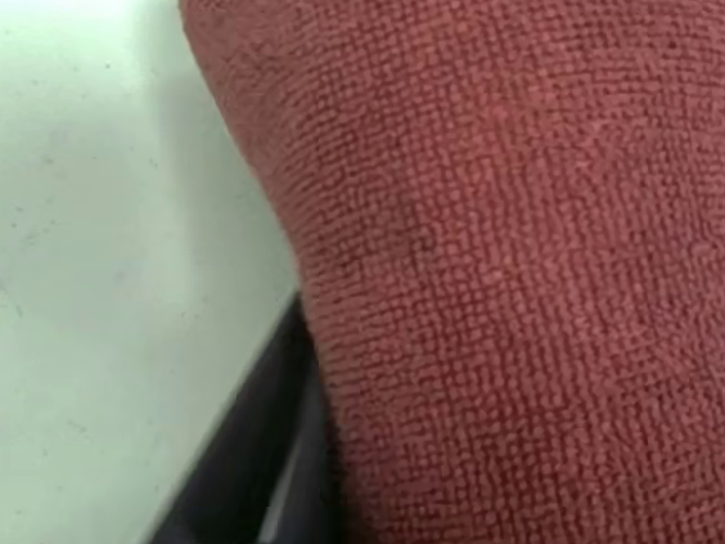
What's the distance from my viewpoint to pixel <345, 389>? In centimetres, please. about 10.2 centimetres
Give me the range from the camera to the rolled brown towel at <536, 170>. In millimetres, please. about 91 millimetres
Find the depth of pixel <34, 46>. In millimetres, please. about 152 millimetres
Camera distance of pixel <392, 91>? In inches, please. about 3.8 inches
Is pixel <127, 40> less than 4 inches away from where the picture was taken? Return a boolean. false
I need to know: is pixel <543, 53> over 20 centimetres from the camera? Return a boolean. false
